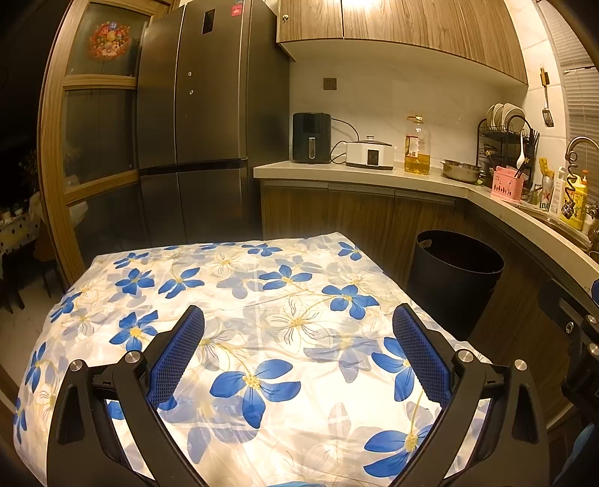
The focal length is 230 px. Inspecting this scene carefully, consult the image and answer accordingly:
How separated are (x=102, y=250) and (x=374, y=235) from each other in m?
1.48

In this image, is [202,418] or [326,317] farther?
[326,317]

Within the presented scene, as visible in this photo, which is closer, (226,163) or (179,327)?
(179,327)

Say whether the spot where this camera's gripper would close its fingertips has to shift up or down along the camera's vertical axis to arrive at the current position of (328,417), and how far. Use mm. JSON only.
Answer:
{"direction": "down", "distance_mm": 154}

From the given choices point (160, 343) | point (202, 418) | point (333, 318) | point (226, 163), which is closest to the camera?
point (160, 343)

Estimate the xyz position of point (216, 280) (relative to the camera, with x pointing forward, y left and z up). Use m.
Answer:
(0.427, 0.158, -0.069)

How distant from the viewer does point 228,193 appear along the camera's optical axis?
96.7 cm

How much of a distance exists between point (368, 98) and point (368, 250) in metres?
0.99

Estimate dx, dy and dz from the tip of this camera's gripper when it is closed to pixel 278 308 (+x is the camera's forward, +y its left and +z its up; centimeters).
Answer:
(22.7, 3.1, -6.6)

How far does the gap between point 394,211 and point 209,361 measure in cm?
92.3

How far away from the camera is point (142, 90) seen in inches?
33.52

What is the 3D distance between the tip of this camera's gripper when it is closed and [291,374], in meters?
0.17

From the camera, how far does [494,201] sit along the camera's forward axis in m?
0.57

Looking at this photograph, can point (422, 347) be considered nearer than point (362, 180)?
Yes

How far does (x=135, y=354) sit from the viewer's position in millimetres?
63

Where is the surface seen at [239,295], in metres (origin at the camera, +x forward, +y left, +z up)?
(0.388, 0.102, -0.087)

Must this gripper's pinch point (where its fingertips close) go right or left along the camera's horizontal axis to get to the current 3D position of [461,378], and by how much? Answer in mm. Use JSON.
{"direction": "right", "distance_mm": 54}

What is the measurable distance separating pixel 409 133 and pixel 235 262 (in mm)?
1174

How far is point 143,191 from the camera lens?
111.1 centimetres

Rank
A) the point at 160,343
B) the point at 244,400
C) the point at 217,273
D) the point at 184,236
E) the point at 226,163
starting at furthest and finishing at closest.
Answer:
1. the point at 184,236
2. the point at 226,163
3. the point at 217,273
4. the point at 244,400
5. the point at 160,343

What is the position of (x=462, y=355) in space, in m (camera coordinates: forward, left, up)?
(0.061, -0.060, -0.040)

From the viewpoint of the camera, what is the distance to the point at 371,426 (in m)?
0.19

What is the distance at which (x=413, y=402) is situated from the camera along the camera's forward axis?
0.20 meters

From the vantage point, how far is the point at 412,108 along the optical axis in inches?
46.00

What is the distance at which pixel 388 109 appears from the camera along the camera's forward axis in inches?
48.00

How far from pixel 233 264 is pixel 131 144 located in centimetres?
125.4

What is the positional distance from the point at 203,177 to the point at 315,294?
833 millimetres
